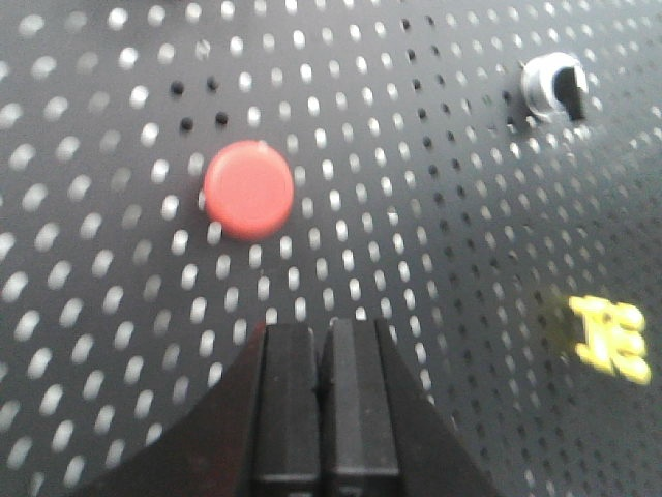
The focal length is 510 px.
(1) Which one is farther, camera-wise: the red button at (248, 191) or the toggle switch at (554, 89)?
Solution: the toggle switch
(2) How much further away from here is point (498, 439) than point (208, 373)?
Solution: 9.3 centimetres
(3) For this image, determine the depth of point (431, 32).
Solution: 28.7 centimetres
(4) Depth to point (440, 106), please.
Solution: 29.3 centimetres
(5) how far the toggle switch at (554, 89) from point (212, 151)
Solution: 21.0 centimetres
(6) Camera distance of point (212, 151)?
Solution: 23.4 centimetres
(7) Pick the nearer of point (42, 385) and point (257, 100).
Solution: point (42, 385)
(8) Now find how far the red button at (248, 191) is from point (498, 439).
Solution: 23.5 centimetres
